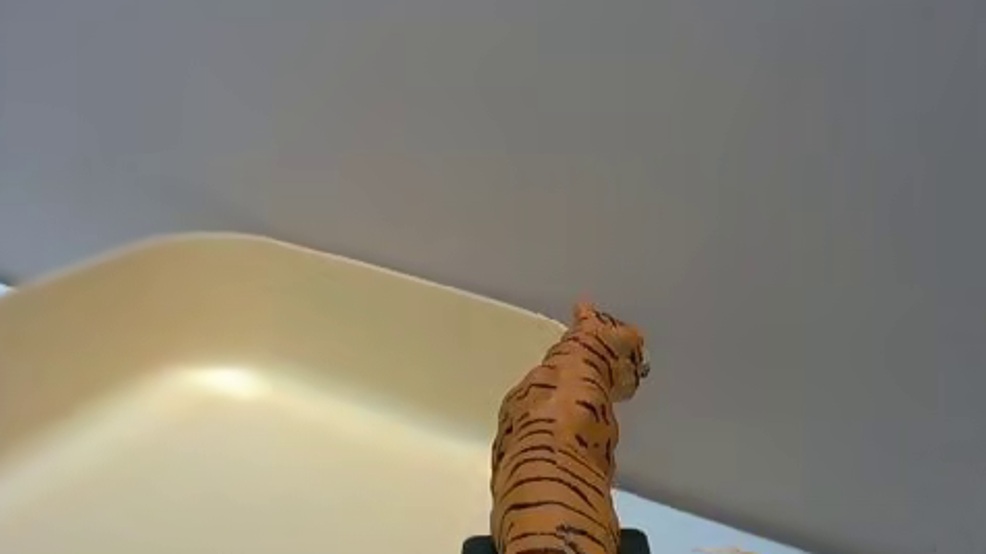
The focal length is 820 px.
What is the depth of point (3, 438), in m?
0.349
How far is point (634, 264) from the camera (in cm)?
36.4
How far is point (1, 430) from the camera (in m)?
0.348
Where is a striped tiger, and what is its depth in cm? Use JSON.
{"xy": [559, 509], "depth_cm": 15.8}
